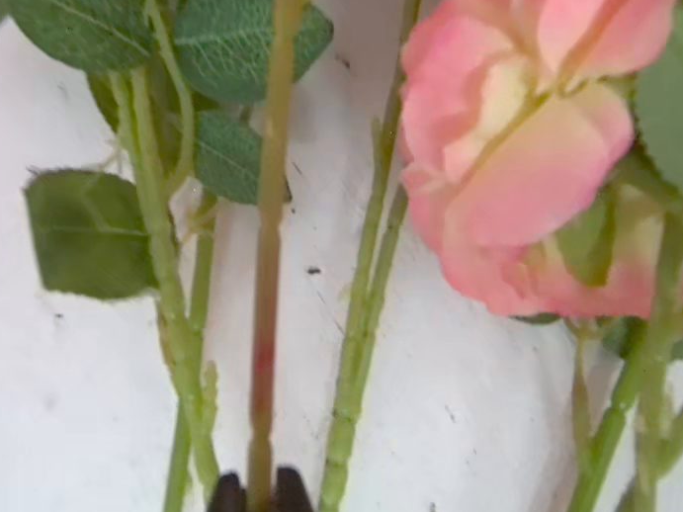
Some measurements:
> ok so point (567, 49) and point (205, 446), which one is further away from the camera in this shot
Point (205, 446)
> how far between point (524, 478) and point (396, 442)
3.0cm
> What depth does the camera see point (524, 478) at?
17.5cm
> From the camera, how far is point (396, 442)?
18.0cm
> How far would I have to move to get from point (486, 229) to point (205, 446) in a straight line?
8.9cm
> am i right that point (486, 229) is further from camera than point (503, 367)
No
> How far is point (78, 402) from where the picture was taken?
19.3cm
